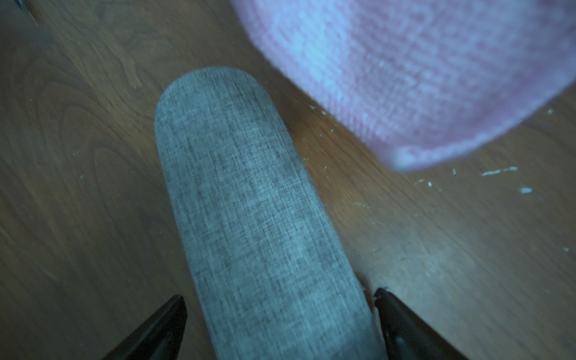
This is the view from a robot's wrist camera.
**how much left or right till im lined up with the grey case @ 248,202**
15 millimeters to the left.

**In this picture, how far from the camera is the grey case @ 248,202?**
~83 millimeters.

